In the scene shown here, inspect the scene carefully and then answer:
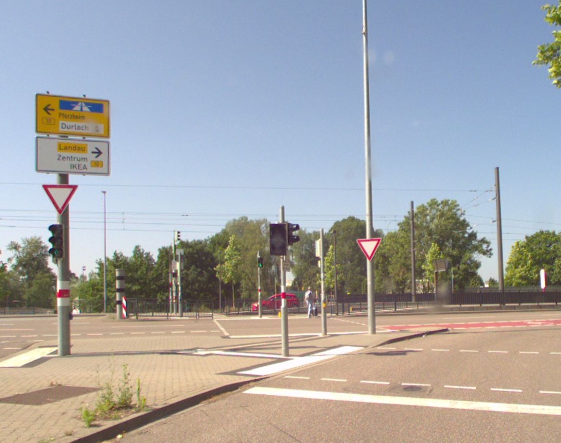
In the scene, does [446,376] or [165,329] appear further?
[165,329]

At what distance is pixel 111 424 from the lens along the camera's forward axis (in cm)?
565

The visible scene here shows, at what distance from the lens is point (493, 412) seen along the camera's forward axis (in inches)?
236

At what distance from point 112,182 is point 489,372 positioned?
32.4 ft

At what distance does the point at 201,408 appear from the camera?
21.6ft

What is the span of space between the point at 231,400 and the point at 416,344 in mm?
7898

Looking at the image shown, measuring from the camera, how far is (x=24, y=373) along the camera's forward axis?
31.1ft

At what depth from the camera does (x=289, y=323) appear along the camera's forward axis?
891 inches

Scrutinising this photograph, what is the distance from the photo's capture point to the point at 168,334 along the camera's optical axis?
1806cm

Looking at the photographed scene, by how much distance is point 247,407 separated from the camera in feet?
21.7

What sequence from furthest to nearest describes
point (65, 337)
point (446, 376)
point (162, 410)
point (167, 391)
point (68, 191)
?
1. point (65, 337)
2. point (68, 191)
3. point (446, 376)
4. point (167, 391)
5. point (162, 410)

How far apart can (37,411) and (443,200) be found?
77690 mm

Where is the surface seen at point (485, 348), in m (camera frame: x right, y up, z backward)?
(5.29, -3.21, -12.60)

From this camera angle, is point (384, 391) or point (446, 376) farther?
point (446, 376)

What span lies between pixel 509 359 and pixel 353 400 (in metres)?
5.49

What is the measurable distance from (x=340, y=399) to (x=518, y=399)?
8.19 feet

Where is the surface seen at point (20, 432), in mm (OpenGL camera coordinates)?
(-2653, -2163, -5417)

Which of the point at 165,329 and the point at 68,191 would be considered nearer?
the point at 68,191

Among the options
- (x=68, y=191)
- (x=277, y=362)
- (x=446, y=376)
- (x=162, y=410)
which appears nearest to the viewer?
(x=162, y=410)

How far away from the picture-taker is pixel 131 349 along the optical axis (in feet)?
46.3

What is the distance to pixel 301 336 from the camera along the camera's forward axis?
16755mm

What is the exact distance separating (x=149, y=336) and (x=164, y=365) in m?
6.08

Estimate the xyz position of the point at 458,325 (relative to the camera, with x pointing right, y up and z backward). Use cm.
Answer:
(707, -406, -1951)
